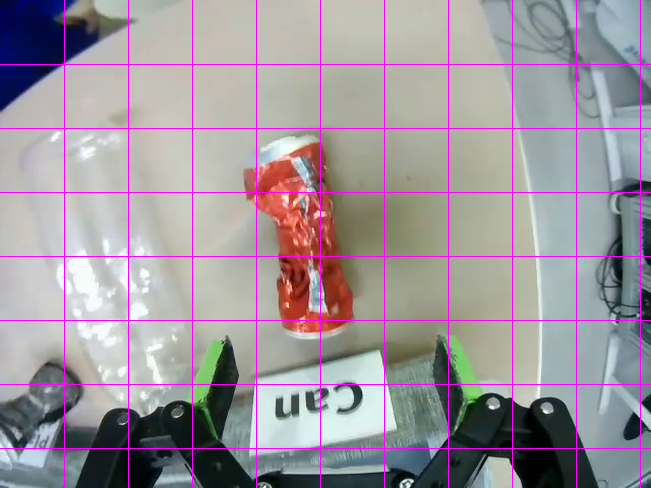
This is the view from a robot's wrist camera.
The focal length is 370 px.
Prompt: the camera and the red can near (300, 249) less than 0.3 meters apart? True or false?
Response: True.

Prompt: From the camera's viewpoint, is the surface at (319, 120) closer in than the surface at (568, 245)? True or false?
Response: True.

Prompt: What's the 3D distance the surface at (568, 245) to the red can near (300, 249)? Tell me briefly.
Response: About 1.278 meters.

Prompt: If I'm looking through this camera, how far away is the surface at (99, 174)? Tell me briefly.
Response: Maybe 0.259 meters.

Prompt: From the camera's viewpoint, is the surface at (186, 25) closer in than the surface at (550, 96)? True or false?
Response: True.

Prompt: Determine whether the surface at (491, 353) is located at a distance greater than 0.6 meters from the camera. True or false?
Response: False.

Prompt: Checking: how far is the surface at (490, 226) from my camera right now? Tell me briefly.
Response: The depth is 0.267 meters.

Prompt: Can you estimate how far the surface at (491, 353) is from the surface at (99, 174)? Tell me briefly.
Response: Estimated: 0.367 meters.

